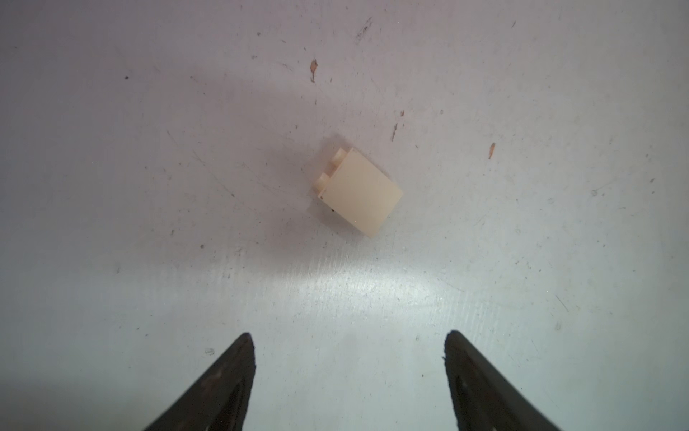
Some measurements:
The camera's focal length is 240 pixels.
Relative to the camera, the cream-white studded plastic brick at [362, 195] sits at a depth of 132 mm.
Taken left-right from the claw, the cream-white studded plastic brick at [362, 195] is located 9 mm to the right.
